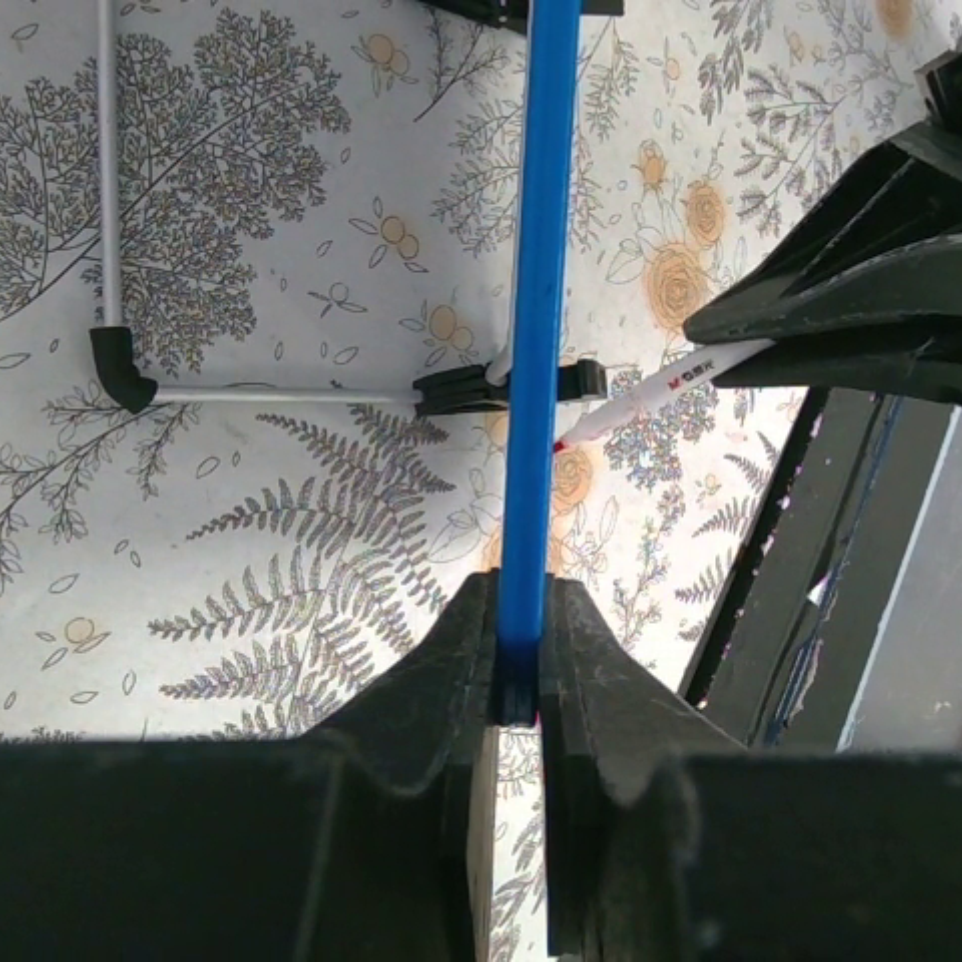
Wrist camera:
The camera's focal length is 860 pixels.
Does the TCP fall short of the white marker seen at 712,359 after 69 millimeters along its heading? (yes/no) yes
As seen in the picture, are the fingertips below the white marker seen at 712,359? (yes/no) yes
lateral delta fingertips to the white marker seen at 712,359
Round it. 6 centimeters right
